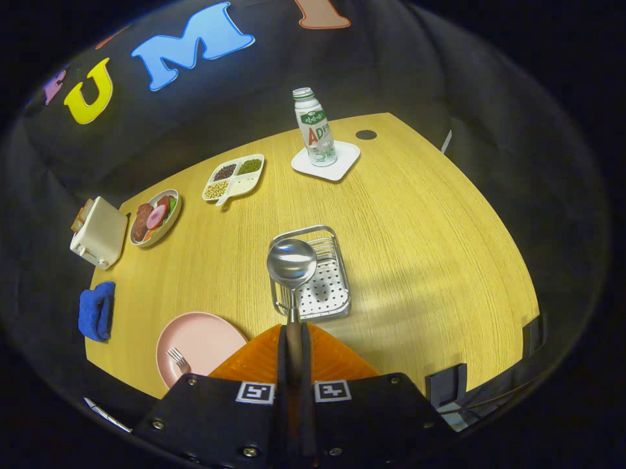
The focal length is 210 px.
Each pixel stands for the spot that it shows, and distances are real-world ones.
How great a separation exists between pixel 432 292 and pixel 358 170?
0.293 meters

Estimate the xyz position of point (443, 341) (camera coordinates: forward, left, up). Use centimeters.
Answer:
(18.9, -15.9, -14.1)

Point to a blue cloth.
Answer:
[95,311]

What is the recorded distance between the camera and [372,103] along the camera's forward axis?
0.540 metres

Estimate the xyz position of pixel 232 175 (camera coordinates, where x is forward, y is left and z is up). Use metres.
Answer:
(0.494, 0.200, 0.173)

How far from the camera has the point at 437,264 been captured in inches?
9.96

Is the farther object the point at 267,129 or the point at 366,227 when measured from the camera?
the point at 267,129

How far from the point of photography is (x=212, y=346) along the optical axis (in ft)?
0.783

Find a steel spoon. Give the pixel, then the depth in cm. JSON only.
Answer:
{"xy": [292, 262], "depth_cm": 15.6}

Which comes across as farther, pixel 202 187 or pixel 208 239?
pixel 202 187

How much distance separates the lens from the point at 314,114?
1.101 feet

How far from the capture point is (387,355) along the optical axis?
19.7 cm

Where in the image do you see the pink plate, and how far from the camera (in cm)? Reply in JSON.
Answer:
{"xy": [196, 342], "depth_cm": 24.5}

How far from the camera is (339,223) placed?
0.335m

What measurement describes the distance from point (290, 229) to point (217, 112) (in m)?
0.528

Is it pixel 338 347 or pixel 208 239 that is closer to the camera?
pixel 338 347

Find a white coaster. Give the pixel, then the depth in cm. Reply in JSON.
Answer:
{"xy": [344, 160], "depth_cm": 42.8}

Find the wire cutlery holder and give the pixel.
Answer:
(323,287)

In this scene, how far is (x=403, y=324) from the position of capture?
21.7 cm

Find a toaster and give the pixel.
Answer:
[99,232]

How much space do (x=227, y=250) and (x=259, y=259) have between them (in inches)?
2.98

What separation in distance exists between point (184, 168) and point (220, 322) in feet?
2.242

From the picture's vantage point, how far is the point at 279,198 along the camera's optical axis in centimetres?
40.8
